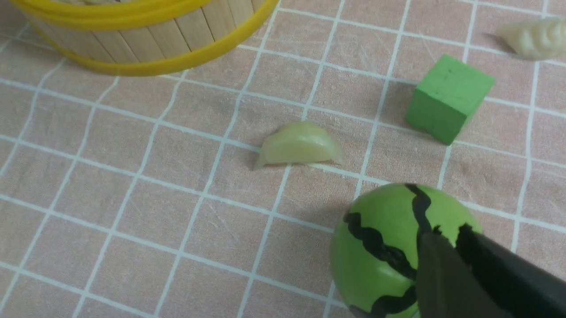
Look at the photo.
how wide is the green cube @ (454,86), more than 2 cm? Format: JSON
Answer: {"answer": true}
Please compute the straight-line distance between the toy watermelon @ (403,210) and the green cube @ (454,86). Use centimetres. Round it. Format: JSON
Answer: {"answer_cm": 10}
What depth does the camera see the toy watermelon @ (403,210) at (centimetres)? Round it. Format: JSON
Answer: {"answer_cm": 18}
